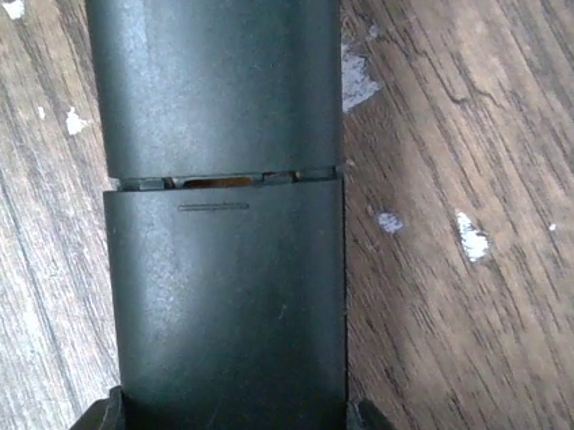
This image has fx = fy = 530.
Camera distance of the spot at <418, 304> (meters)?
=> About 0.109 m.
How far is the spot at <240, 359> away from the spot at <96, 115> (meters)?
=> About 0.069 m.
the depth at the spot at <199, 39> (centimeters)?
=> About 7.6 cm.
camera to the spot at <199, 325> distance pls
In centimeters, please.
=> About 8.1 cm.
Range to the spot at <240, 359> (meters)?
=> About 0.081 m.
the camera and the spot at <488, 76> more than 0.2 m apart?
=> No.
